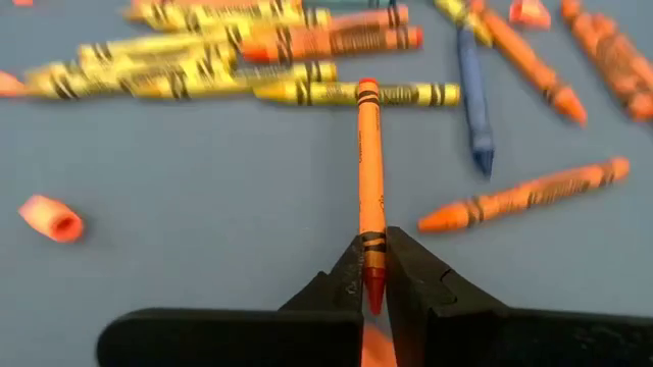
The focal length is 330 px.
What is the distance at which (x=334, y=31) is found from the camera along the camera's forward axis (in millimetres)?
168

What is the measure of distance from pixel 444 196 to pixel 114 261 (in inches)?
4.75

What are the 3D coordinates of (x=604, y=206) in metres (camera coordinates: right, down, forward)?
(0.110, 0.008, 0.130)

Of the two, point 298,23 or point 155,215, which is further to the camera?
point 298,23

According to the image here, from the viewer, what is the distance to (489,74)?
0.539ft

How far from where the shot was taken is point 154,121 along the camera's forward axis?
0.459 ft

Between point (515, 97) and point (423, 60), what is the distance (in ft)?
0.156

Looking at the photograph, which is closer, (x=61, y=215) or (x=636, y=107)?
(x=61, y=215)

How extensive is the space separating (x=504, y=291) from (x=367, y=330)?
0.165 feet

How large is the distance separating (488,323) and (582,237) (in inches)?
4.49

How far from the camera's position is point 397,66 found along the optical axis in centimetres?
16.4

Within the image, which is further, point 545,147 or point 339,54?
point 339,54

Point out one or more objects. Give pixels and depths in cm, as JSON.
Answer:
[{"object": "orange crayon", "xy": [369, 174], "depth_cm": 11.3}]

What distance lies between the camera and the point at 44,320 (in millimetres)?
101

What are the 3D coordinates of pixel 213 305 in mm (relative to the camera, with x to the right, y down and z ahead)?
(-37, 38, 105)

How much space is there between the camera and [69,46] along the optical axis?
0.161 m

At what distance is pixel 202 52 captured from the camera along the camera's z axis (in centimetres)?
15.6

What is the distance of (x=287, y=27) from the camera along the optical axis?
0.556 ft
